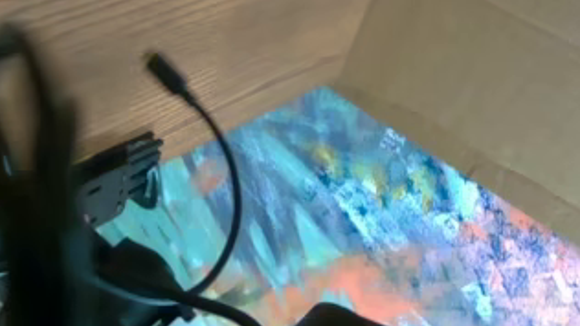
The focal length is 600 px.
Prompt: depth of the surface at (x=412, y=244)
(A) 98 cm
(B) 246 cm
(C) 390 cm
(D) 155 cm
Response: A

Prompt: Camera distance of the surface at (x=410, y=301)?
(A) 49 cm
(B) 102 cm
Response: B

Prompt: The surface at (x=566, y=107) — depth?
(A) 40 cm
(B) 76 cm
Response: B

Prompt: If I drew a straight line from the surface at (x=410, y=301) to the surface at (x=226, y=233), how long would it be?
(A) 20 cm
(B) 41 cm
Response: B

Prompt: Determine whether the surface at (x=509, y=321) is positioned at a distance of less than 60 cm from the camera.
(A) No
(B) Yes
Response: A

